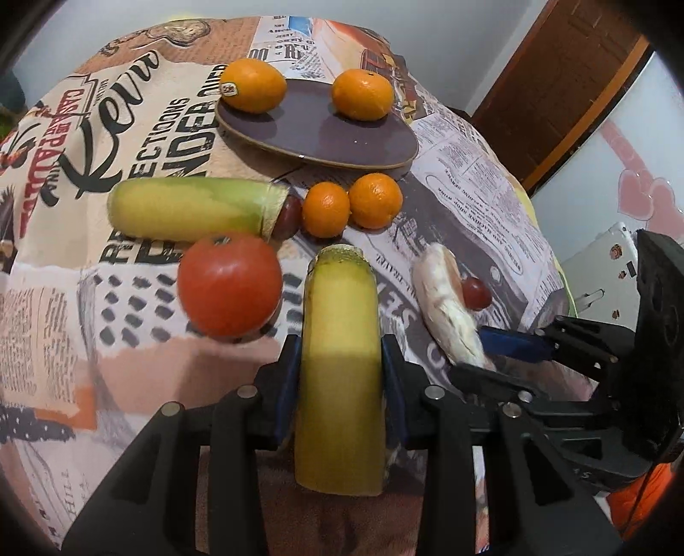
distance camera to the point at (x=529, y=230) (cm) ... 26
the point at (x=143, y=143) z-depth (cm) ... 16
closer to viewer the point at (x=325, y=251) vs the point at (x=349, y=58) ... point at (x=325, y=251)
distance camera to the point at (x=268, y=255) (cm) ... 11
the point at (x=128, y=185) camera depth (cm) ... 11
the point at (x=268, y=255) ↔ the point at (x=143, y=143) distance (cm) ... 18
